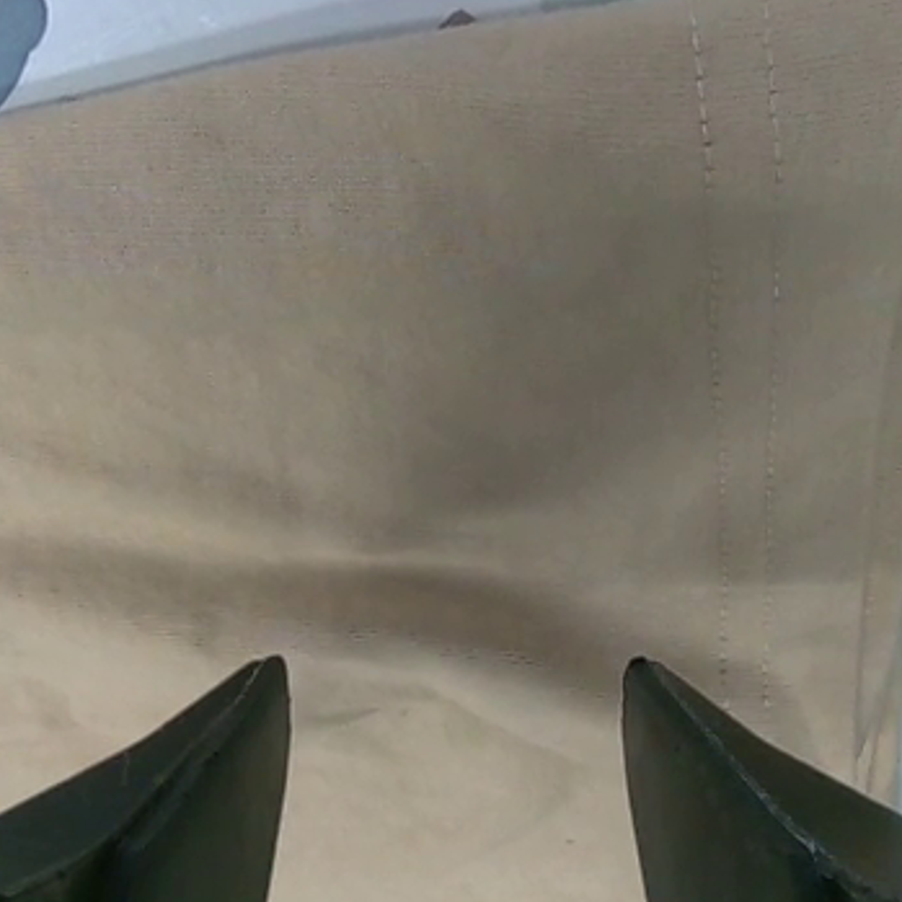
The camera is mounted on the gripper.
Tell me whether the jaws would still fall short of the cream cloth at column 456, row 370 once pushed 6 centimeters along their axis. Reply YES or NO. NO
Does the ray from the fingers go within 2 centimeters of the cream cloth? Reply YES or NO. NO
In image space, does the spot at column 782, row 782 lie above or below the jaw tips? below
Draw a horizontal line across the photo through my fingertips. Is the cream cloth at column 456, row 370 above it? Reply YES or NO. YES
